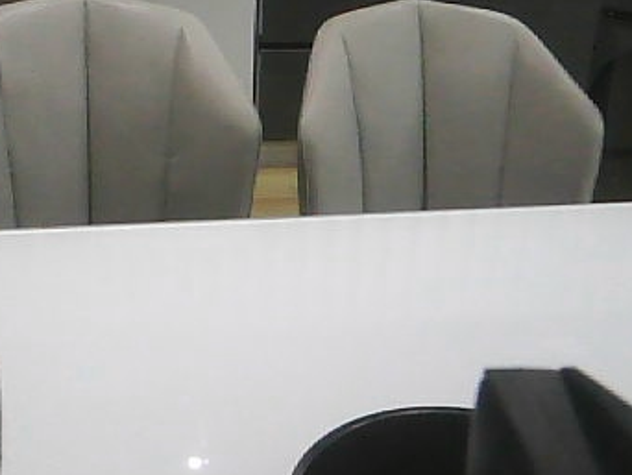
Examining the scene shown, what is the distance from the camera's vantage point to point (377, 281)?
0.809 metres

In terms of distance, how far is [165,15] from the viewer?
130.7 centimetres

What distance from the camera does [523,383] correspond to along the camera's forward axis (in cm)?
10.7

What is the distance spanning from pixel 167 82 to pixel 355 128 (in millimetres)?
284

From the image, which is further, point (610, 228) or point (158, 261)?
point (610, 228)

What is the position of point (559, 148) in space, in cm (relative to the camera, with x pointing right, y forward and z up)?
(35.6, 137.1, 13.2)

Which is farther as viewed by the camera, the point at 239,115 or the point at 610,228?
the point at 239,115

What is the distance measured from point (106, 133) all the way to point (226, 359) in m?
0.712

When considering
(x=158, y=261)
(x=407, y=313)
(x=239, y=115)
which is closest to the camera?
(x=407, y=313)

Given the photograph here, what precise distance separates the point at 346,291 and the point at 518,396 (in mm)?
685

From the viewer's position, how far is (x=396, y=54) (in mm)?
1378

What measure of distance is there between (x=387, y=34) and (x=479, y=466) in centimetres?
131.1

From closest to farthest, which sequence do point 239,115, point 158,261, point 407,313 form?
point 407,313
point 158,261
point 239,115

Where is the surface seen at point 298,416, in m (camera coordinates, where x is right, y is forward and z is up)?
(-0.012, 0.605, -0.118)

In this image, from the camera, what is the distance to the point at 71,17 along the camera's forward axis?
1264mm

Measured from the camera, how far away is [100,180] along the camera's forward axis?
4.288 ft

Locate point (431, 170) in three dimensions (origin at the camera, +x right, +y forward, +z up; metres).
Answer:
(0.178, 1.423, 0.104)

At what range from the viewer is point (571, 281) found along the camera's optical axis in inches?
33.08

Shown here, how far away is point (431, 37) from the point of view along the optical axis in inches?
55.16

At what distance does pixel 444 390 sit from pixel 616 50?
175.6 centimetres

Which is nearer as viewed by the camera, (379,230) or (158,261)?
(158,261)

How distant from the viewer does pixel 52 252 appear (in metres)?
0.825

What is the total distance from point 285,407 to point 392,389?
80 mm
